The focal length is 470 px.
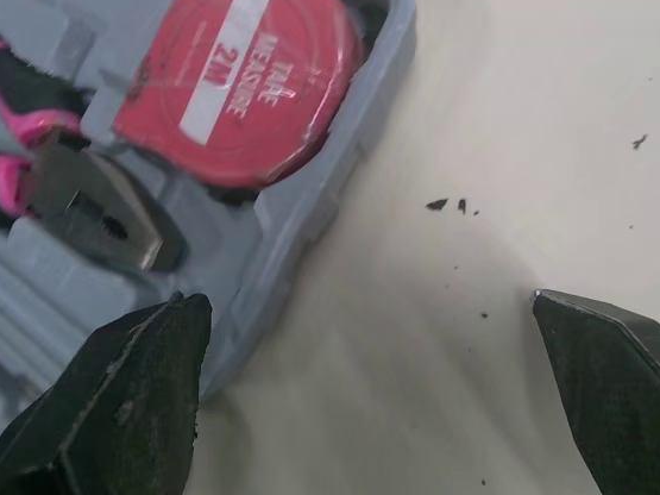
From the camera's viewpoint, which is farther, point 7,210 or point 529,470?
point 7,210

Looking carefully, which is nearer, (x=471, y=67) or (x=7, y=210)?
(x=471, y=67)

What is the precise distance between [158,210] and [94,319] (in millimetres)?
31

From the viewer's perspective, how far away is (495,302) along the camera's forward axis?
10.2cm

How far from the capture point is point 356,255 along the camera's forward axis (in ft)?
0.371

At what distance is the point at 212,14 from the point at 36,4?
75 mm

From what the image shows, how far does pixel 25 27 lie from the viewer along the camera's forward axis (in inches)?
5.61

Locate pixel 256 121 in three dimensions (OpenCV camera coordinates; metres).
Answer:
(-0.016, -0.026, 0.100)

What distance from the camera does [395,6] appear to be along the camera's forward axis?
9.6cm

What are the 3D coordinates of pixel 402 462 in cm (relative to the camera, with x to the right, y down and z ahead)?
(1.6, 4.9, 10.4)

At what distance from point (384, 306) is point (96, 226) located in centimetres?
7.5

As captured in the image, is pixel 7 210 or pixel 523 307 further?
pixel 7 210

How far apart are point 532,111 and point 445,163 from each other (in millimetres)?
22

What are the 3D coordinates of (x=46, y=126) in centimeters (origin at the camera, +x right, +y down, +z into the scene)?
(-7.9, -3.4, 13.2)

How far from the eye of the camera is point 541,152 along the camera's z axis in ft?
0.336

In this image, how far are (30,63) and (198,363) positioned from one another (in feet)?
0.361

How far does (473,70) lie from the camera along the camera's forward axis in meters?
0.108

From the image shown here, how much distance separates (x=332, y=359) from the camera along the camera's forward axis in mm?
112

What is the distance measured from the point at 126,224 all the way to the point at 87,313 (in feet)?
0.079

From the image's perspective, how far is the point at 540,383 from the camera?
3.84 inches

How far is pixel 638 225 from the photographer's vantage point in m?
0.096
